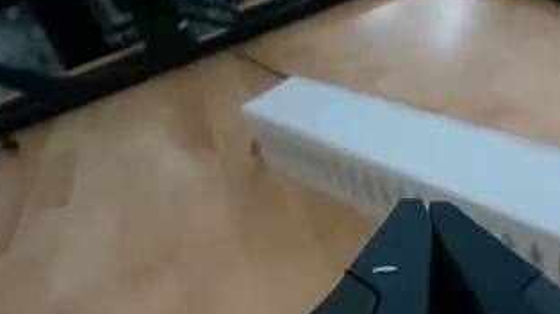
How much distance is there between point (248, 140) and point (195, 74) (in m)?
0.239

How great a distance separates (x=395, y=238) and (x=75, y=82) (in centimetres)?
68.6

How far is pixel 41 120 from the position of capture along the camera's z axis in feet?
2.385

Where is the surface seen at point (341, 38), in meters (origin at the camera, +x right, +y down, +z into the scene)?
(0.072, -0.137, 0.659)

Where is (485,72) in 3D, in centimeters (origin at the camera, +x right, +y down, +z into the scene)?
(17.6, -7.2, 47.1)

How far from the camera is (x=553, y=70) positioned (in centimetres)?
43.1

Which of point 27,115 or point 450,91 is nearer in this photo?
point 450,91

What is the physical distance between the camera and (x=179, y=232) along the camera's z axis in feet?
1.368

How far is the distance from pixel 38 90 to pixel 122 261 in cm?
37.3

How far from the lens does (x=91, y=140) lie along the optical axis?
63.0 centimetres

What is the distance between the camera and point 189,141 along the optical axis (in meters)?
0.546

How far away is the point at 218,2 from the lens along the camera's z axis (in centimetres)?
75.9

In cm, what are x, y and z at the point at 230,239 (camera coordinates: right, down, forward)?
(-3.0, 5.4, 39.0)

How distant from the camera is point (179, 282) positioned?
369 mm

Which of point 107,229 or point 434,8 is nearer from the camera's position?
point 107,229

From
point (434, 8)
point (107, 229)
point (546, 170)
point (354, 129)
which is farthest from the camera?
point (434, 8)

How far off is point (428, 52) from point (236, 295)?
31.9cm

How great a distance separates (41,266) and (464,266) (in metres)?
0.405

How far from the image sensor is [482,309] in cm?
6.4

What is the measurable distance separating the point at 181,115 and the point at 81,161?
4.08 inches

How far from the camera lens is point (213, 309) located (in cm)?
33.7

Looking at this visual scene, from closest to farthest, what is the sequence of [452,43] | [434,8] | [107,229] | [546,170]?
[546,170] → [107,229] → [452,43] → [434,8]

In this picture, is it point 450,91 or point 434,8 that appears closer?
point 450,91
